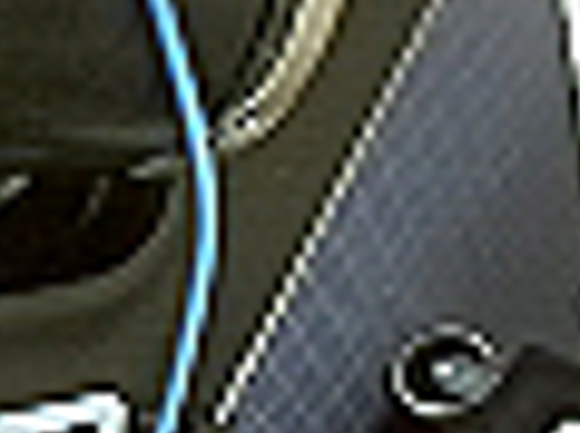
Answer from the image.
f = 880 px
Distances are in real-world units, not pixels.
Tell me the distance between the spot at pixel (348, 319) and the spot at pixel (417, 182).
About 0.190 m

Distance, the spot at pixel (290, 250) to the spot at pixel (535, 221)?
About 1.135 m

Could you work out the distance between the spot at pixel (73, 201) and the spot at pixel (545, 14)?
About 1.096 m

